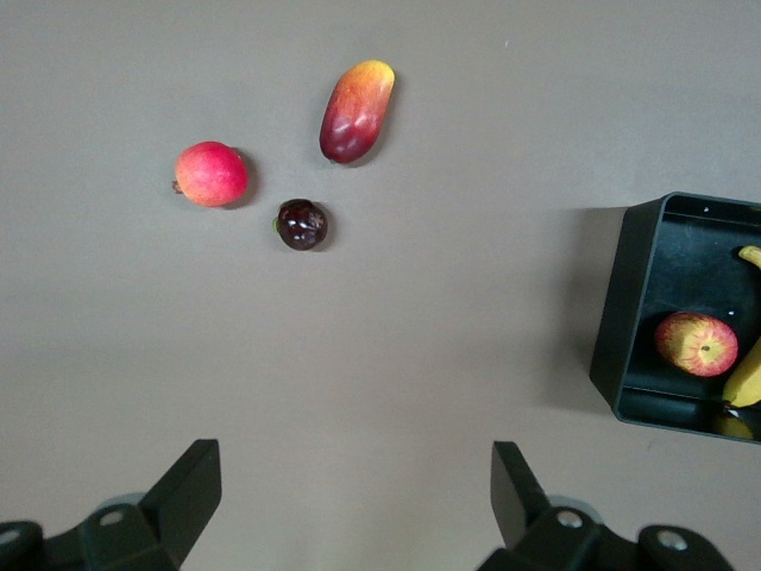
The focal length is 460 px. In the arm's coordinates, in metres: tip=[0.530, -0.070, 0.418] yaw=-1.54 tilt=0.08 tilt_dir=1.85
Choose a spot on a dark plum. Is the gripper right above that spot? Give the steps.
Dark plum: at (300, 223)
Going straight down, the gripper lands at: (401, 303)
Offset right in the image ≈ -0.113 m
Offset up in the image ≈ 0.102 m
Image right, in the arm's axes = (cos(yaw), sin(yaw)) = (cos(-1.54), sin(-1.54)) = (0.031, -1.000)
Image up, in the arm's axes = (-sin(yaw), cos(yaw)) = (1.000, 0.031)
Move = offset right × image right + offset up × image up = -0.113 × (0.031, -1.000) + 0.102 × (1.000, 0.031) = (0.098, 0.116) m
New position = tip + move = (0.530, -0.070) + (0.098, 0.116) = (0.628, 0.046) m
Distance to move = √(0.098² + 0.116²) = 0.152 m
Lined up (within 0.02 m)? 0.152 ≥ 0.02, so no
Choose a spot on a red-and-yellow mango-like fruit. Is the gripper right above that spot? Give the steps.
Red-and-yellow mango-like fruit: at (354, 113)
Going straight down, the gripper lands at: (401, 303)
Offset right in the image ≈ -0.045 m
Offset up in the image ≈ 0.218 m
Image right, in the arm's axes = (cos(yaw), sin(yaw)) = (cos(-1.54), sin(-1.54)) = (0.031, -1.000)
Image up, in the arm's axes = (-sin(yaw), cos(yaw)) = (1.000, 0.031)
Move = offset right × image right + offset up × image up = -0.045 × (0.031, -1.000) + 0.218 × (1.000, 0.031) = (0.217, 0.052) m
New position = tip + move = (0.530, -0.070) + (0.217, 0.052) = (0.747, -0.018) m
Distance to move = √(0.217² + 0.052²) = 0.223 m
Lined up (within 0.02 m)? 0.223 ≥ 0.02, so no
